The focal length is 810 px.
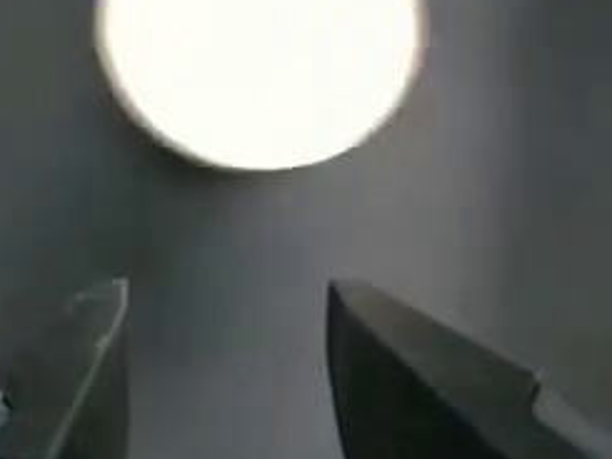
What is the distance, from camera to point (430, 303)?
0.283m

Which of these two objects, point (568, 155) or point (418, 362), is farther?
point (568, 155)

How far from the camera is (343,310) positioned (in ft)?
0.327

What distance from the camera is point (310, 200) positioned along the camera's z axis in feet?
0.897

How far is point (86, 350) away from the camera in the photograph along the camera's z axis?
7.7 centimetres

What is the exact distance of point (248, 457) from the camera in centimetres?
27.0

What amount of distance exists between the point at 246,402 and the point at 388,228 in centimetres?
7.5

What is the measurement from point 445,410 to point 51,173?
0.208m

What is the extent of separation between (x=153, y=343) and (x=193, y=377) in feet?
0.058

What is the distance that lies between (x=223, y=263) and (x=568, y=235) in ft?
0.382

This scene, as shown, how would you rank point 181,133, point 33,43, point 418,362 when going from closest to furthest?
1. point 418,362
2. point 181,133
3. point 33,43

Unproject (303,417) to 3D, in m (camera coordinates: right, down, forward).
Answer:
(-0.002, 0.062, 0.274)

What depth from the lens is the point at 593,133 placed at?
0.292 m

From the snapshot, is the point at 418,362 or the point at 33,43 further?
the point at 33,43

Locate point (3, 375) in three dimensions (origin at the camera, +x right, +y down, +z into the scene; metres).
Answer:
(-0.028, 0.014, 0.071)

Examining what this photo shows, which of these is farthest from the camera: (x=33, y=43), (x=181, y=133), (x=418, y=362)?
(x=33, y=43)

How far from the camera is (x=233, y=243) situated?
0.268 metres

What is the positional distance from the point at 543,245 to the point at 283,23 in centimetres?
12.4

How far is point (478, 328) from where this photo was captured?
0.938 feet

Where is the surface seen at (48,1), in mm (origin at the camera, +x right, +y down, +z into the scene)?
(-86, -77, 255)

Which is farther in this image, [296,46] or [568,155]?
[568,155]

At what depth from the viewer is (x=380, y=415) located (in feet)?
0.296

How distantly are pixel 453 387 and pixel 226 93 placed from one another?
15.6 centimetres
